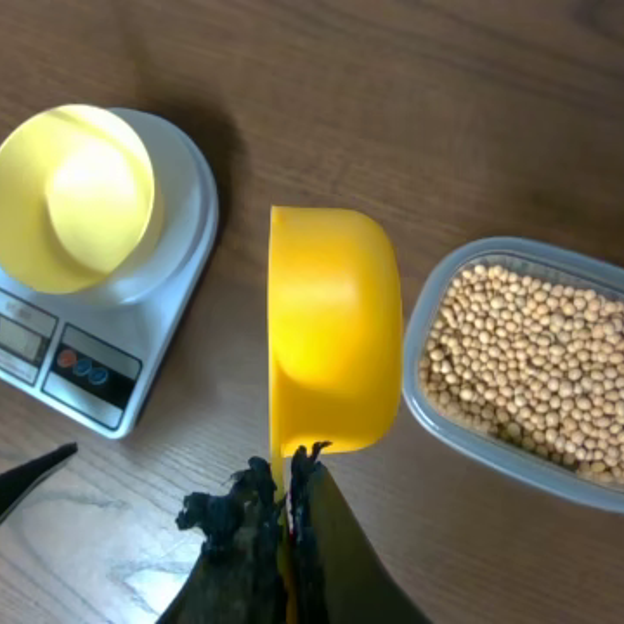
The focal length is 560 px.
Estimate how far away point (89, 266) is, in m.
0.38
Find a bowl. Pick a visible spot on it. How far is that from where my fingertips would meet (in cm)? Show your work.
Where the fingertips would meet: at (265, 515), depth: about 9.5 cm
Bowl: at (539, 260), depth: about 30.5 cm
Forward = object depth - fingertip depth = 30.5 - 9.5 = 21.0 cm
Right of the fingertips: about 14.9 cm
Down from the fingertips: about -6.1 cm
Straight-line distance = sqrt(forward^2 + right^2 + down^2) = sqrt(21.0^2 + 14.9^2 + (-6.1)^2) = 26.5 cm
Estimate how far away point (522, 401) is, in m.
0.31
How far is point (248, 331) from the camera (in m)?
0.40
